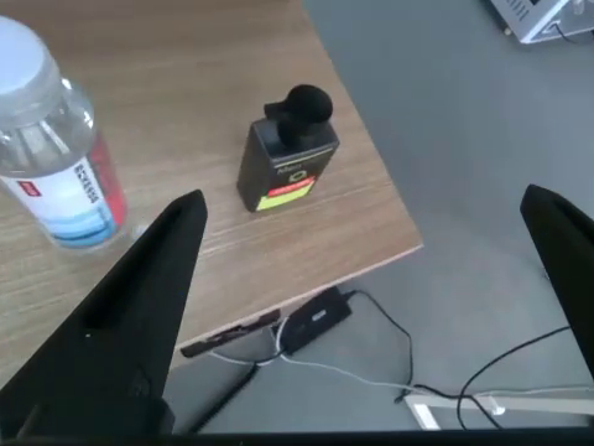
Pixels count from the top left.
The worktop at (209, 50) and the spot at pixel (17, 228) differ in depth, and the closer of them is the spot at pixel (17, 228).
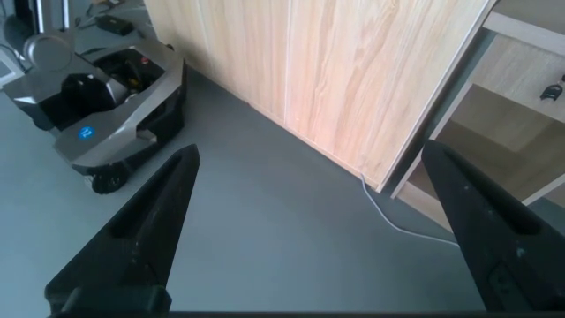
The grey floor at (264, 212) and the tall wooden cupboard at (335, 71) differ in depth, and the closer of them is the tall wooden cupboard.
